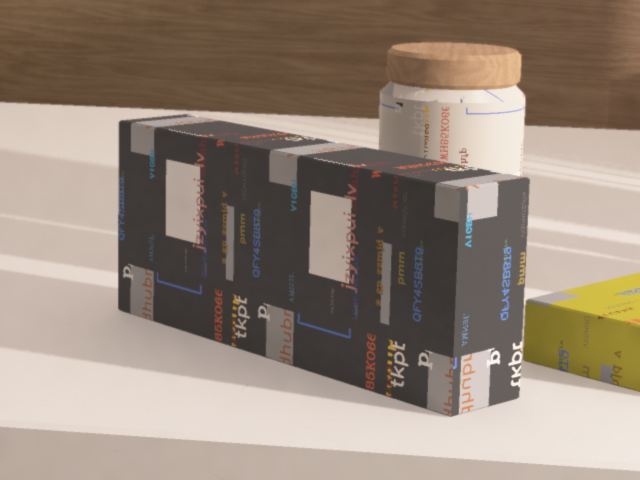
From where this photo was taken, how far away is the box at (x=327, y=257)? (in mm) A rough figure will do. Just the number.

709

From where this photo was taken, how far away is the spot at pixel (x=205, y=51)? (in mm) A rough figure will do. Just the number.

3859

From where this photo was taken, how far away is the spot at pixel (x=530, y=88)? (in mm) A rough figure will do. Just the number.

3562

